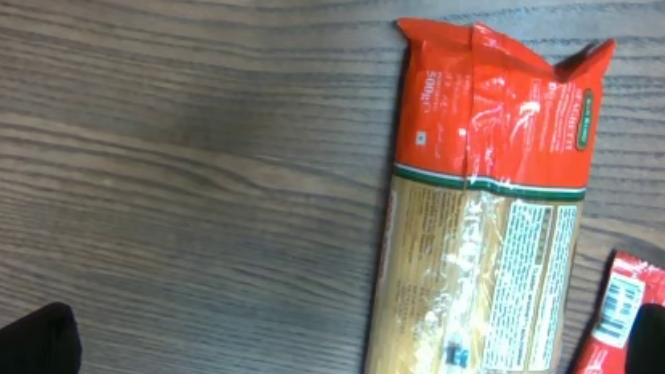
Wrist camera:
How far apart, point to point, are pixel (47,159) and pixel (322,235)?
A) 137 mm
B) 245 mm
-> A) 137 mm
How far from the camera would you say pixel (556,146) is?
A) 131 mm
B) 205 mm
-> B) 205 mm
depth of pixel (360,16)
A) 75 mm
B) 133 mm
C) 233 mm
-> C) 233 mm
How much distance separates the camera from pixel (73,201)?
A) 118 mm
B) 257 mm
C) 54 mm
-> B) 257 mm
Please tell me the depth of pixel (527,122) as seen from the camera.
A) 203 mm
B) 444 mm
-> A) 203 mm
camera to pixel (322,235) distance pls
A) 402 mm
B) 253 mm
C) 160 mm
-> B) 253 mm
